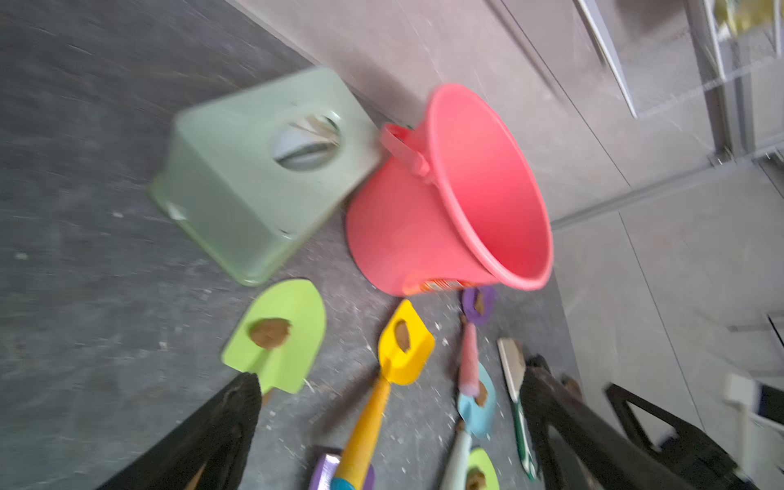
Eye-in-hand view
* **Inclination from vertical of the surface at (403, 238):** 5 deg
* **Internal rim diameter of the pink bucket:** 19.7 cm
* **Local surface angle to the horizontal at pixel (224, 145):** 5 deg
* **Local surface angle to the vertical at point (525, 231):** 13 deg
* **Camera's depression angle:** 45 deg
